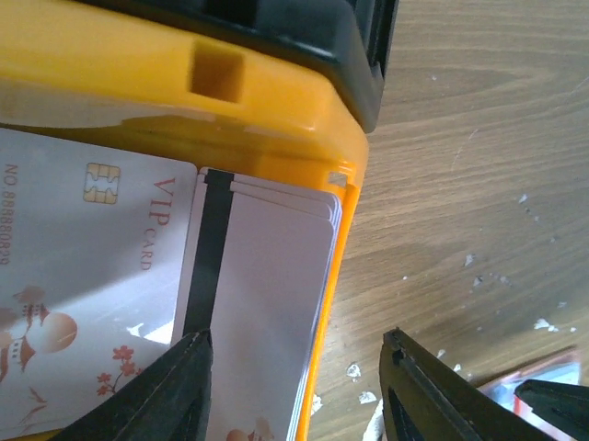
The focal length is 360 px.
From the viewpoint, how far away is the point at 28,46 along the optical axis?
1.80 inches

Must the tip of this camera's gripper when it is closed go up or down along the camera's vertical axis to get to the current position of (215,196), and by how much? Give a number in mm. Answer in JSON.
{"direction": "up", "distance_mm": 43}

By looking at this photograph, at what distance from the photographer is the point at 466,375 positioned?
20.4 centimetres

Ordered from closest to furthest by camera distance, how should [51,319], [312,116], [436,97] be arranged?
[312,116] → [51,319] → [436,97]

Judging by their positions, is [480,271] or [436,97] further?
[480,271]

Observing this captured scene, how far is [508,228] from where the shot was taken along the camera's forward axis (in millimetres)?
192

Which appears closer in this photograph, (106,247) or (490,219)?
(106,247)

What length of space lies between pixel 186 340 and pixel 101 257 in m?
0.043

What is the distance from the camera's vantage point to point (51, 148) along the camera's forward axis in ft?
0.320

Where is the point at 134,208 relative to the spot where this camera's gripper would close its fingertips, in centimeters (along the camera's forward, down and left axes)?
(1.5, -3.9, 4.9)

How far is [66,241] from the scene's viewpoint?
0.104 meters

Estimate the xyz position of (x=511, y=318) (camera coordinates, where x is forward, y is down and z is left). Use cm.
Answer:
(20.9, 5.5, -12.7)

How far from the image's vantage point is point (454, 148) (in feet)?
0.546

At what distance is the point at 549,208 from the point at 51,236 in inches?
9.28

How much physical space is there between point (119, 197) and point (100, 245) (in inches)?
0.61

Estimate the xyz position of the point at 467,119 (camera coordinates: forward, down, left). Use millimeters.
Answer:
(166, -48, -81)

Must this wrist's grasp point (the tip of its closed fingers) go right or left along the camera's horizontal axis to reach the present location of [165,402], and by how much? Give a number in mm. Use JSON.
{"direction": "left", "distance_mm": 24}

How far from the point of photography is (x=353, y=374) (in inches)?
6.79

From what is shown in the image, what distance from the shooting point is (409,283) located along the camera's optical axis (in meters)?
0.174

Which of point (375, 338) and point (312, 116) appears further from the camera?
point (375, 338)

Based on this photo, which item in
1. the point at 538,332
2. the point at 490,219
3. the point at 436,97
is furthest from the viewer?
the point at 538,332

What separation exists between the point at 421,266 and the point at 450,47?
0.326 feet

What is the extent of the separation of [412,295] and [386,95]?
9.4 cm

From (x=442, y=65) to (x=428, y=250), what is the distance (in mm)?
83

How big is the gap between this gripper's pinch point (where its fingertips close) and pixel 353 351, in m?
0.083

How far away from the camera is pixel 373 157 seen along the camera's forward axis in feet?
0.497

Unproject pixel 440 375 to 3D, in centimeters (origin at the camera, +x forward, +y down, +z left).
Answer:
(6.7, 2.8, -2.8)
